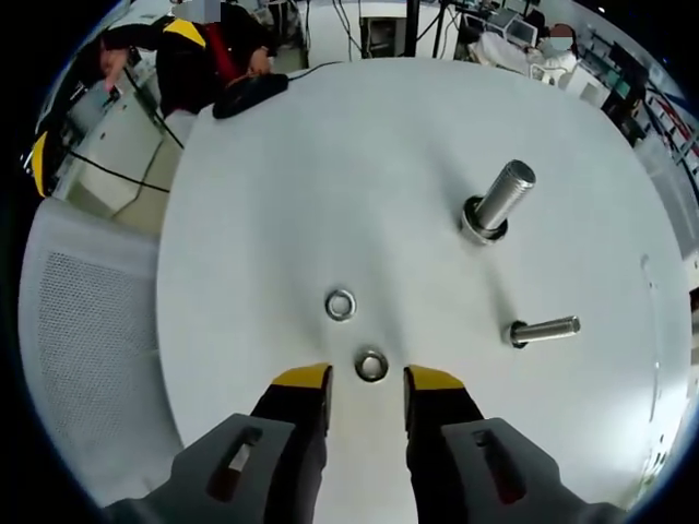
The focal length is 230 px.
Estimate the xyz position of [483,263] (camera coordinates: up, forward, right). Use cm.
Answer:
(0.2, 14.5, 8.7)

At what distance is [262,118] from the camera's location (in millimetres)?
211

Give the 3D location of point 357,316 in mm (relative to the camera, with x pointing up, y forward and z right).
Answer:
(-29, 138, 0)

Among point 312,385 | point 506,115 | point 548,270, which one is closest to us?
point 312,385

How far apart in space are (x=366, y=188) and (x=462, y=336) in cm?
12.5

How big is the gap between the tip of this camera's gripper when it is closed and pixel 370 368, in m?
0.004

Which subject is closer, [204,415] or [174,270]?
[204,415]

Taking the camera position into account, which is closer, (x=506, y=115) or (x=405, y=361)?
(x=405, y=361)

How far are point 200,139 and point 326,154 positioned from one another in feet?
0.626

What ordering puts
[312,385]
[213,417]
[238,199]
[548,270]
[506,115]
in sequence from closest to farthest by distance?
[312,385], [213,417], [548,270], [238,199], [506,115]

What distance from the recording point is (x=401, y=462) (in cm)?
10.5

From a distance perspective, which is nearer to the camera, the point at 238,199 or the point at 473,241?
the point at 473,241

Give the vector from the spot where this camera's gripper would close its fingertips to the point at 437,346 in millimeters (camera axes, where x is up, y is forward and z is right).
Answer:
(14, 4, 44)

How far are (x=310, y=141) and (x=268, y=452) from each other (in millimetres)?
222

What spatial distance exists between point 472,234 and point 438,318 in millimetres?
60

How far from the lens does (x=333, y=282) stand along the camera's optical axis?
0.145 meters

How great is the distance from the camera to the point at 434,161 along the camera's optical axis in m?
0.176

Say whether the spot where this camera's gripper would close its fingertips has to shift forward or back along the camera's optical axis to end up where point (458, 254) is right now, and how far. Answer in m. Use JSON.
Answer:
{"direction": "forward", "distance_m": 0.022}

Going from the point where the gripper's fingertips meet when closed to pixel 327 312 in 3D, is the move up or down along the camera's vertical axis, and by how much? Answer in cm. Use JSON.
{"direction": "up", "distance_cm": 3.4}

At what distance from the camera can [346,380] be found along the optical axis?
12.5 cm

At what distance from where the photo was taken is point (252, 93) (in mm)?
209

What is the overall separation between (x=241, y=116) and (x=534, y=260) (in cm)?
34.7

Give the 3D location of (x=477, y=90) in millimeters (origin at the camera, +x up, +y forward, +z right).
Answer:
(254, 226, 172)

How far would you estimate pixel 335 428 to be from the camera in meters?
0.115

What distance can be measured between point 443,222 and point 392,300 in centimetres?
6.8

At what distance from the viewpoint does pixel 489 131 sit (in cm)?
19.2

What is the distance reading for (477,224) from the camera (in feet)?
0.446
